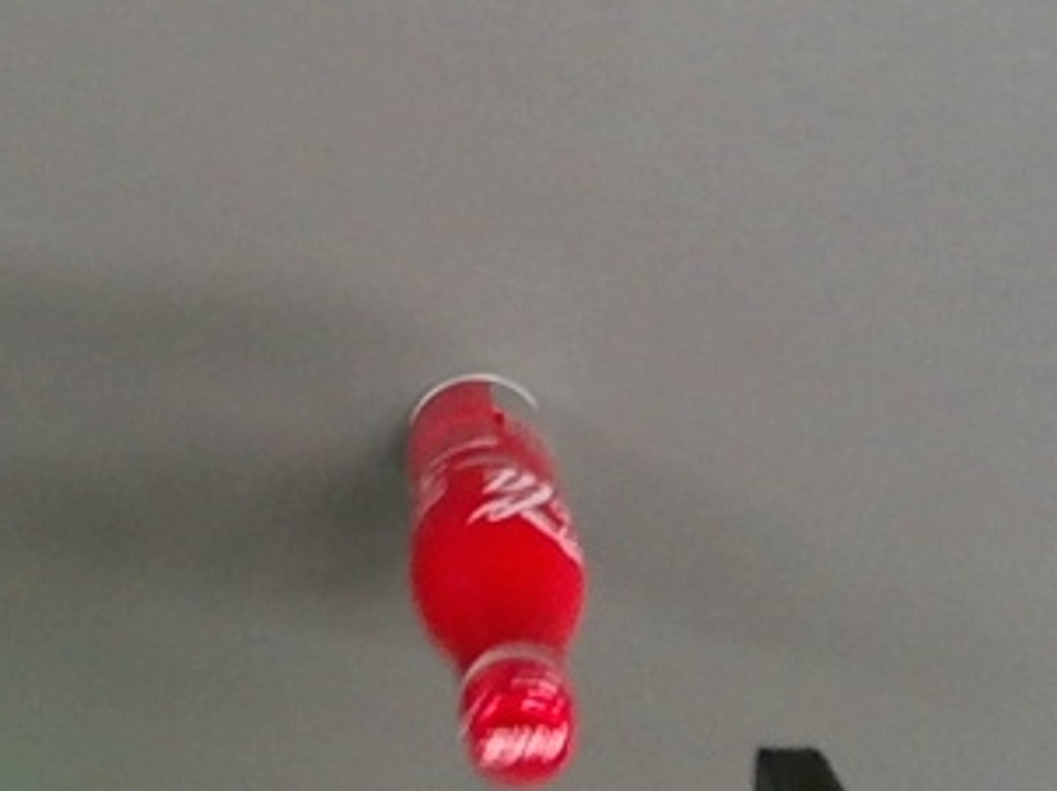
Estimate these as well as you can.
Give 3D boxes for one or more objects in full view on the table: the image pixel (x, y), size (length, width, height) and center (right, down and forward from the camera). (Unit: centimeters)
- red soda bottle: [495, 551], [4.5, 3.2, 20.5], [-1.3, 3.6, 40.7] cm

